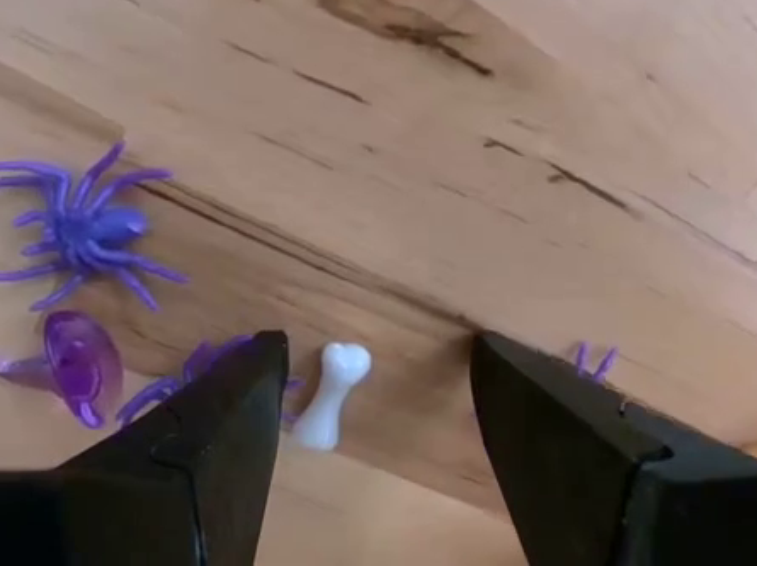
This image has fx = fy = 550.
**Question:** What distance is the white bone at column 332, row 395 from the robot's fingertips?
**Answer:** About 14 millimetres.

